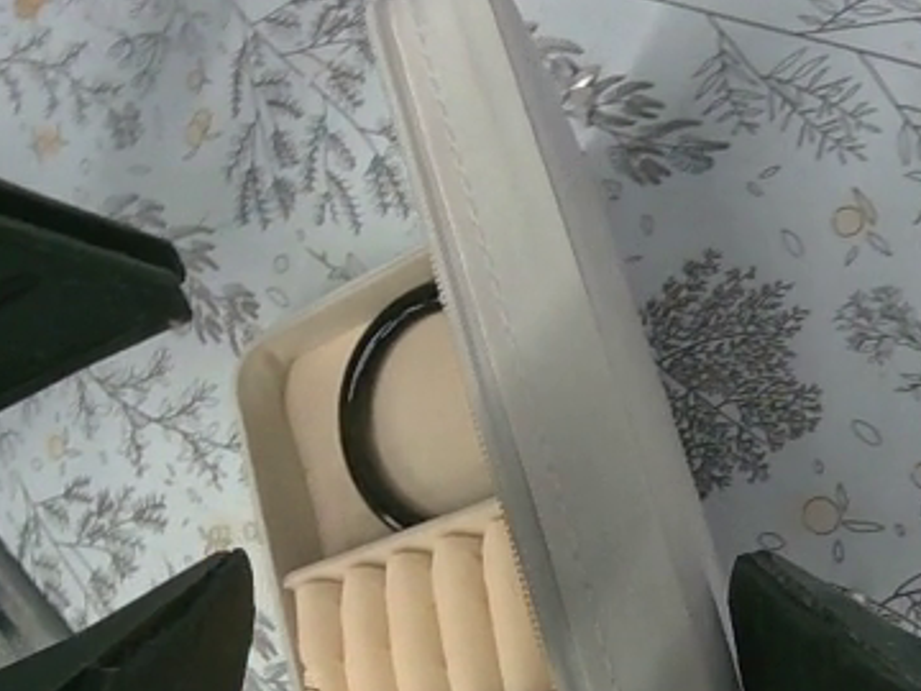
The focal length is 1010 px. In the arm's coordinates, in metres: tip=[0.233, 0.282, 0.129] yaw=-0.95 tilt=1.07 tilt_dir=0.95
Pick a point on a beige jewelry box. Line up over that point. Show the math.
Beige jewelry box: at (553, 605)
Where the gripper would land: (742, 562)
Gap right in the picture ≈ 0.019 m, ignoring height (the point only appears left of the landing spot because of the viewpoint)
Gap up in the picture ≈ -0.005 m
Picture right, in the arm's axes = (cos(yaw), sin(yaw)) = (cos(-0.95), sin(-0.95)) = (0.582, -0.813)
Picture up, in the arm's axes = (-sin(yaw), cos(yaw)) = (0.813, 0.582)
Move = gap right × picture right + gap up × picture up = 0.019 × (0.582, -0.813) + (-0.005) × (0.813, 0.582) = (0.007, -0.018) m
New position = tip + move = (0.233, 0.282) + (0.007, -0.018) = (0.240, 0.264) m
Distance to move = √(0.007² + (-0.018)²) = 0.019 m
Lined up already (within 0.02 m)? 0.019 < 0.02, so yes
